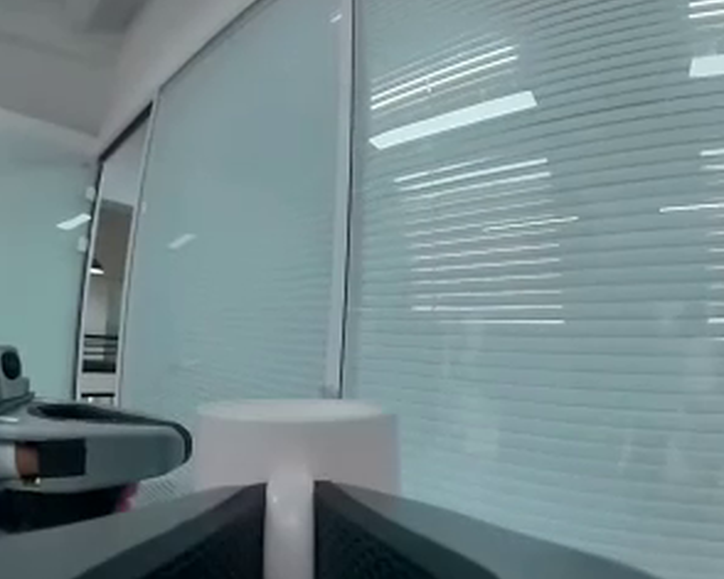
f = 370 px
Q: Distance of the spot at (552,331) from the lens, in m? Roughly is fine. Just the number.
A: 0.51
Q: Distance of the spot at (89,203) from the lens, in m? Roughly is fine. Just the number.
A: 2.09
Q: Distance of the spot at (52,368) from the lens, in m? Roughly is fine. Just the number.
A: 1.85
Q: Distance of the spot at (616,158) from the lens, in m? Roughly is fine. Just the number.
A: 0.49
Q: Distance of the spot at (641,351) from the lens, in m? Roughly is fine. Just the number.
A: 0.44
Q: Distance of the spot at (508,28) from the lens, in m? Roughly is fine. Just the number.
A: 0.60
